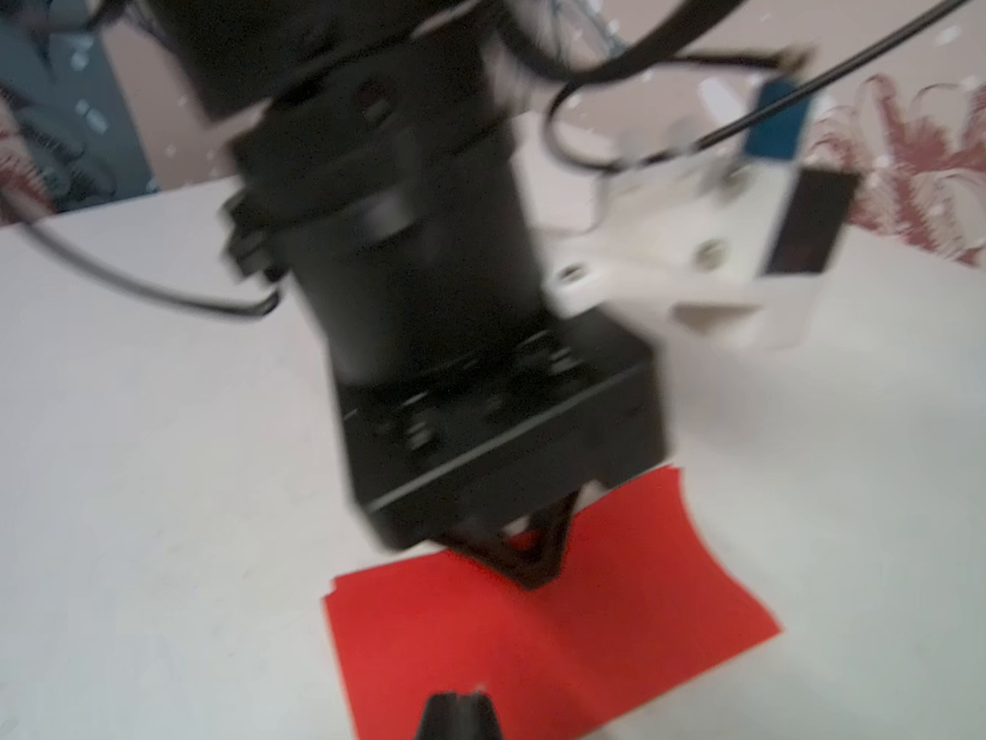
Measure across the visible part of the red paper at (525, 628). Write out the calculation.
Real span ≈ 14.4 cm
Edges: (350, 706), (706, 550)
Span in the image = √((706 - 350)² + (706 - 550)²) = 389 px
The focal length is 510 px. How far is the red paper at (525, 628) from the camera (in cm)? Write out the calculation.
Distance from the camera = focal length · real span / span in the image = 510 · 14.4 / 389 = 18.9 cm
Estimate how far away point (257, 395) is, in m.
0.260
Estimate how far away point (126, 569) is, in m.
0.191
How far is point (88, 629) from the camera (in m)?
0.175
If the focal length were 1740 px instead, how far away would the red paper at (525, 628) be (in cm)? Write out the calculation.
Distance from the camera = focal length · real span / span in the image = 1740 · 14.4 / 389 = 64.4 cm
